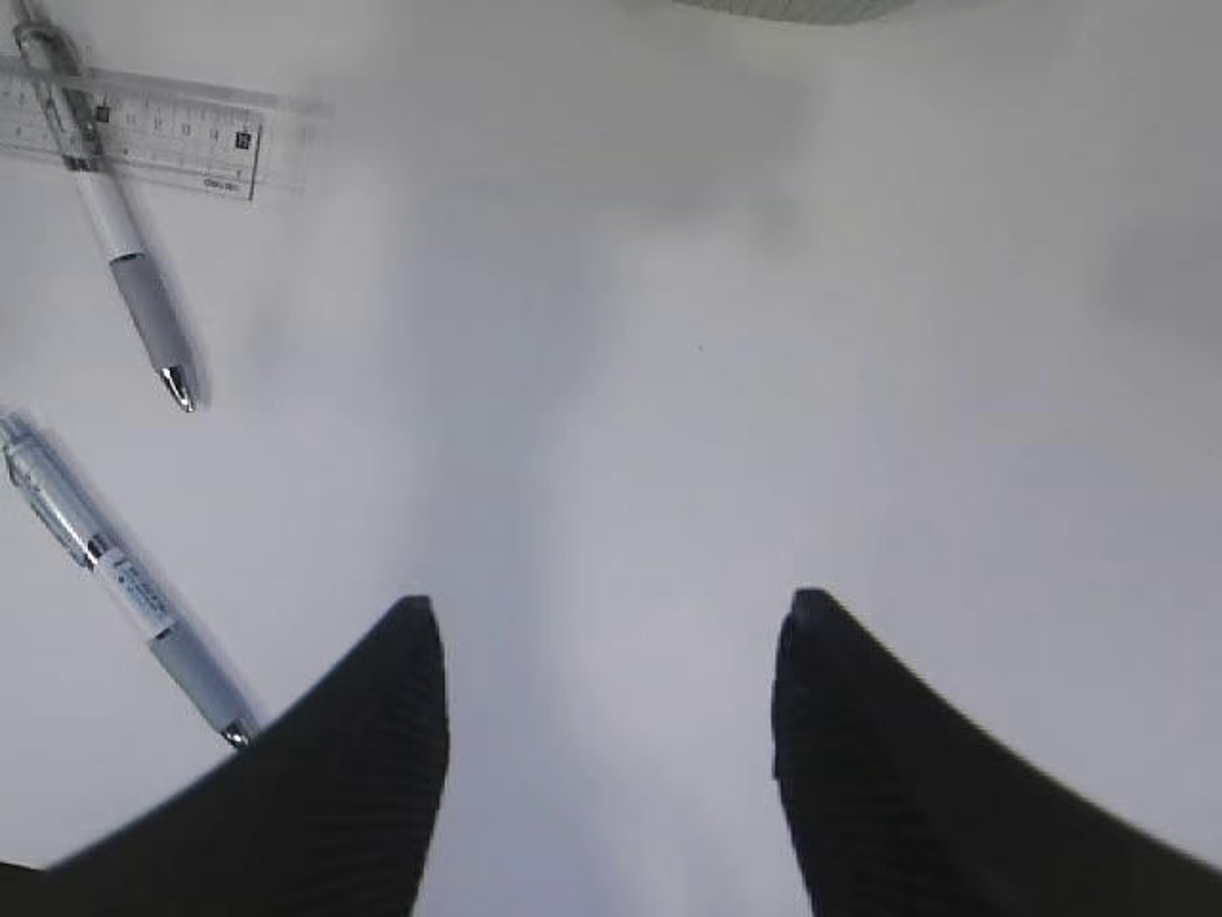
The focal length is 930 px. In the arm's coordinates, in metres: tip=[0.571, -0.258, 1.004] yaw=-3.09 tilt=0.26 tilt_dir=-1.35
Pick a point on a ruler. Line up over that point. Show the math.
Ruler: at (172, 132)
Where the gripper would land: (618, 391)
Gap right in the image ~ -0.153 m
Gap up in the image ~ 0.088 m
Image right, in the arm's axes = (cos(yaw), sin(yaw)) = (cos(-3.09), sin(-3.09)) = (-0.999, -0.052)
Image up, in the arm's axes = (-sin(yaw), cos(yaw)) = (0.052, -0.999)
Move = gap right * image right + gap up * image up = -0.153 * (-0.999, -0.052) + 0.088 * (0.052, -0.999) = (0.157, -0.080) m
Goal = tip + move = (0.571, -0.258) + (0.157, -0.080) = (0.728, -0.338) m
Distance to move = sqrt(0.157**2 + (-0.080)**2) = 0.176 m
Lined up before the move (within 0.02 m)? 0.176 >= 0.02, so no
